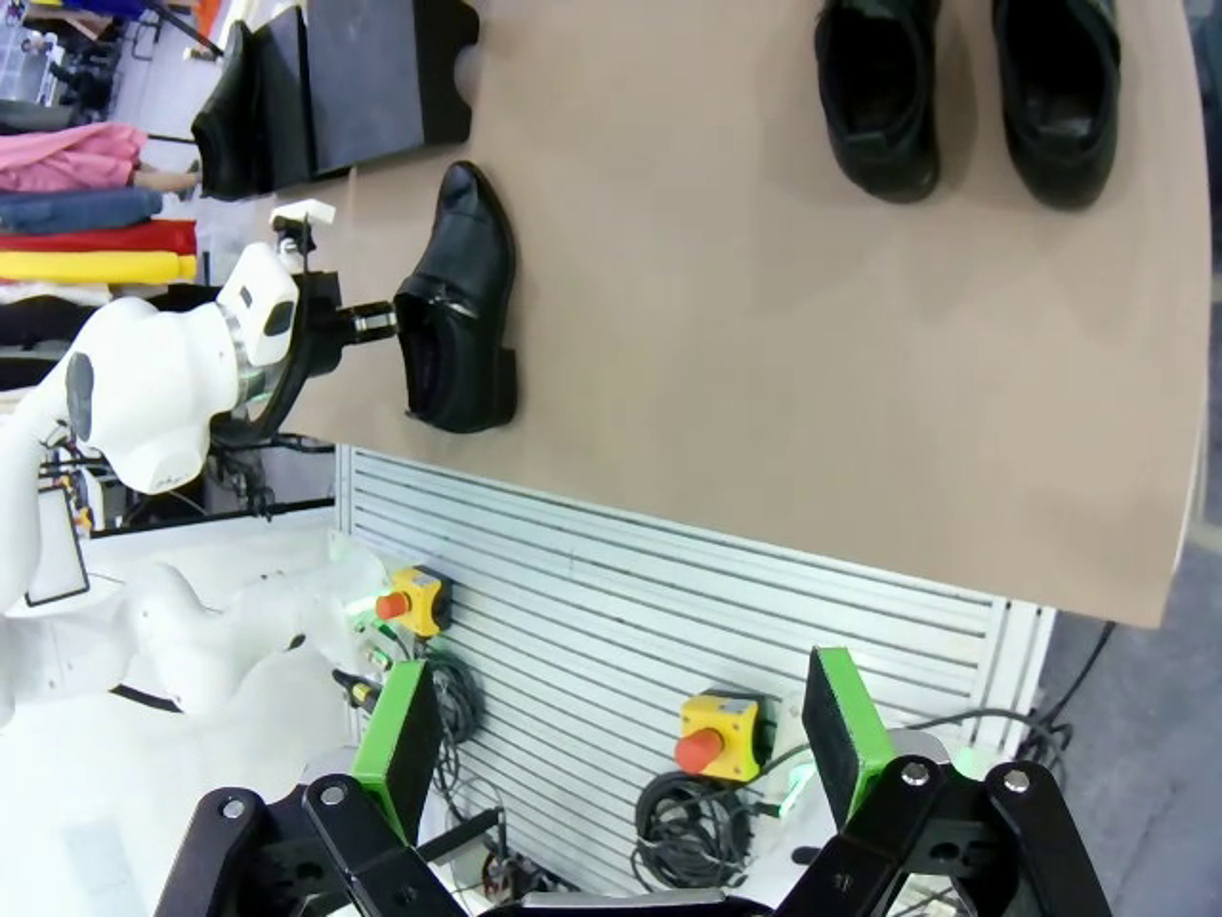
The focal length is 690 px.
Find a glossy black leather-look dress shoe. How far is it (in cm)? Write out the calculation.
Location: (451, 304)
Edges: (396, 298), (508, 297)
Size in pixels = √((508 - 396)² + (298 - 297)²) = 112 px
Actual size ≈ 10.5 cm
Depth = focal length · actual size / size in pixels = 690 · 10.5 / 112 = 64.7 cm
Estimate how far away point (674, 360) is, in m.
0.557
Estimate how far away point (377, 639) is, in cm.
100.5
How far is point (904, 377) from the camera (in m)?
0.449
